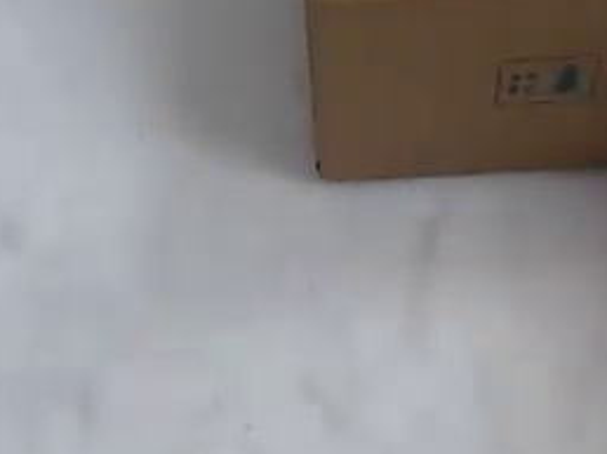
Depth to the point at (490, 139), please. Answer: about 222 millimetres
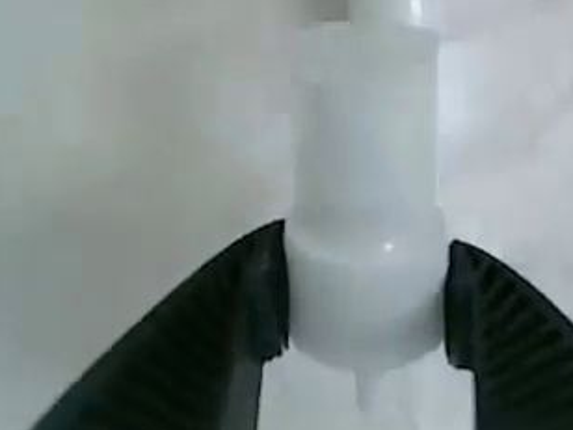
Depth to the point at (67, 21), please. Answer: about 176 millimetres
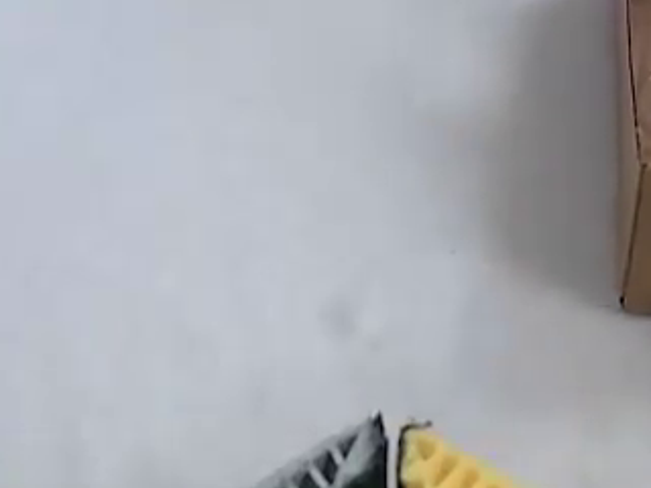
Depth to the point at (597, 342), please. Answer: about 243 millimetres
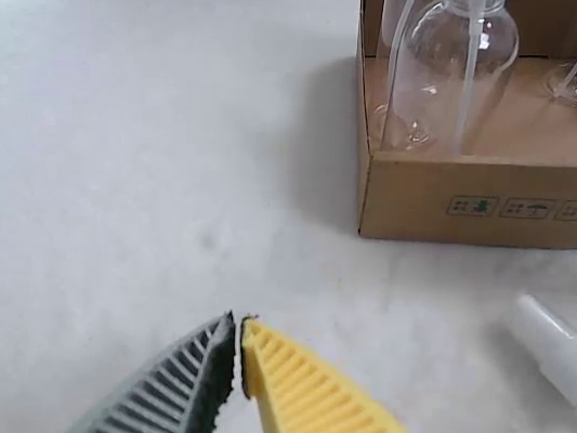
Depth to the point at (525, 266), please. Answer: about 244 millimetres
